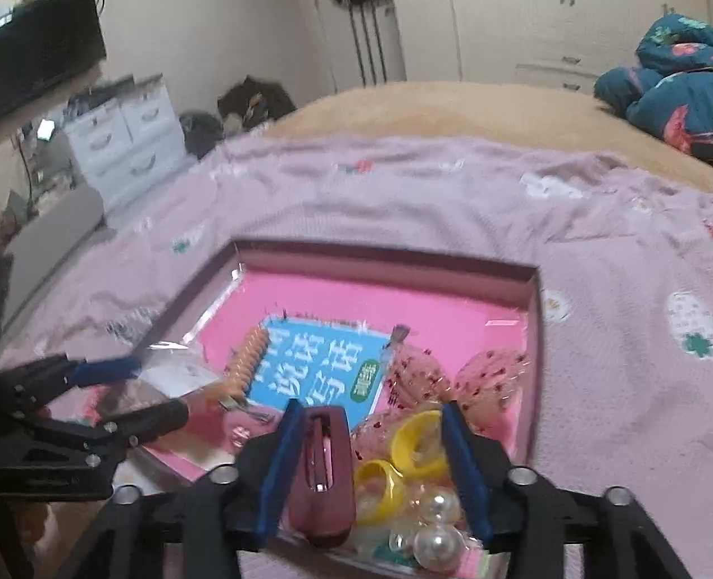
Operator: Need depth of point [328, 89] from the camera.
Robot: roughly 302.2 cm
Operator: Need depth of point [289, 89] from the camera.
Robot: roughly 258.6 cm
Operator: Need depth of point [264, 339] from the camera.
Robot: roughly 26.7 cm
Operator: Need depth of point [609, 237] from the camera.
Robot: roughly 29.7 cm
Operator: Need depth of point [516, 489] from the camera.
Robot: roughly 6.5 cm
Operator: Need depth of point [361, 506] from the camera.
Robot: roughly 14.1 cm
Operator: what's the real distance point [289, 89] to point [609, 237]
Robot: roughly 296.3 cm
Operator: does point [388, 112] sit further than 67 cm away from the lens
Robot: yes
